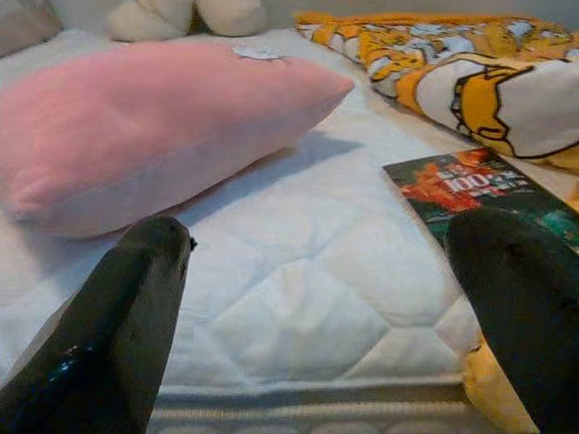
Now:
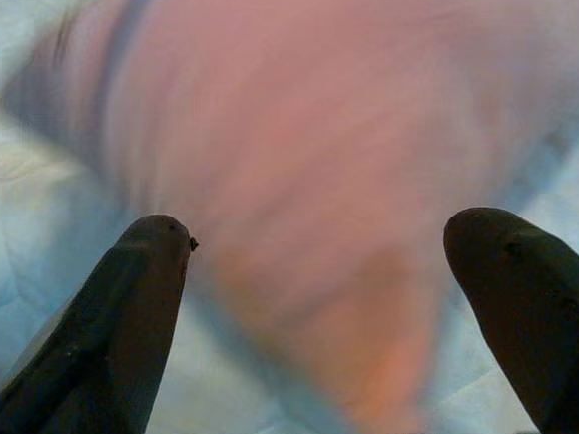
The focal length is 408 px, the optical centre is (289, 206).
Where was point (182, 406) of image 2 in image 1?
hidden
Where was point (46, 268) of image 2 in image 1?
out of view
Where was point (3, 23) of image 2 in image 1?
out of view
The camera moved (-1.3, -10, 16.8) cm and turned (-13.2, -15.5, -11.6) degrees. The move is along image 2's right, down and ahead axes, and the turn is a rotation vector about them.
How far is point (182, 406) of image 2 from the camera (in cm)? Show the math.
In image 1: hidden, so can't triangulate
Estimated depth ≈ 20.5 cm
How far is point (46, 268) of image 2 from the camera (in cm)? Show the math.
In image 1: out of view, so can't triangulate
Estimated depth ≈ 25.1 cm
